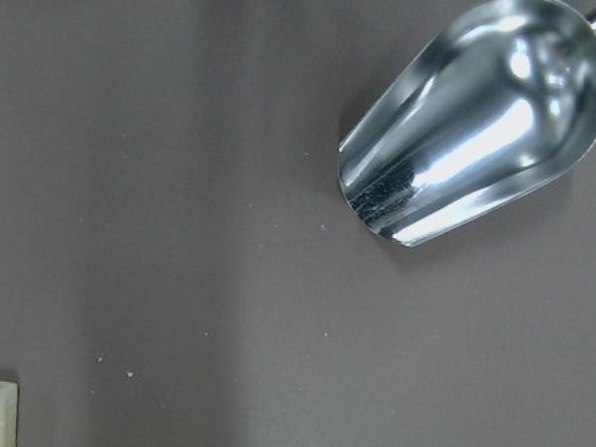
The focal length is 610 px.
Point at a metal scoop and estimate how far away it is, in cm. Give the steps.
Position in the image: (479, 117)
Edge pixels: (457, 20), (587, 151)
Apparent size = sqrt((587 - 457)^2 + (151 - 20)^2) = 185 px
Actual size: about 9.6 cm
Depth = focal length * actual size / apparent size = 610 * 9.6 / 185 = 31.7 cm
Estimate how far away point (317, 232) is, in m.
0.360
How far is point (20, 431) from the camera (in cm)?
36.9
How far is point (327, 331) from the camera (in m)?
0.363
